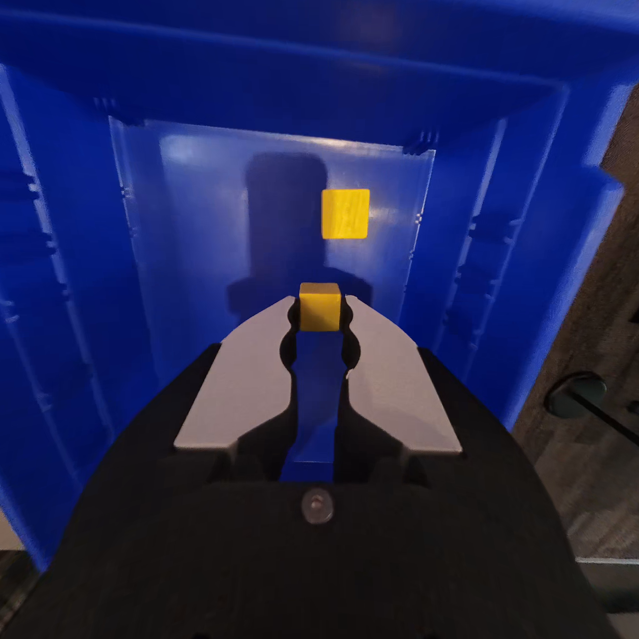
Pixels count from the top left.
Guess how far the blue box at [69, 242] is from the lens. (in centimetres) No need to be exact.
Roughly 13 centimetres.
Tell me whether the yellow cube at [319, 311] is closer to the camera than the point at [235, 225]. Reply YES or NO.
YES.
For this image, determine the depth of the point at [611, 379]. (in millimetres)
Roughly 1156 millimetres.
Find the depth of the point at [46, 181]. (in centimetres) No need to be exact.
Roughly 12 centimetres.
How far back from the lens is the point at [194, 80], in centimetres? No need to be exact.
Roughly 10 centimetres.
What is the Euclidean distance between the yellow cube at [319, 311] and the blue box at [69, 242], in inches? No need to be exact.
Roughly 5 inches.
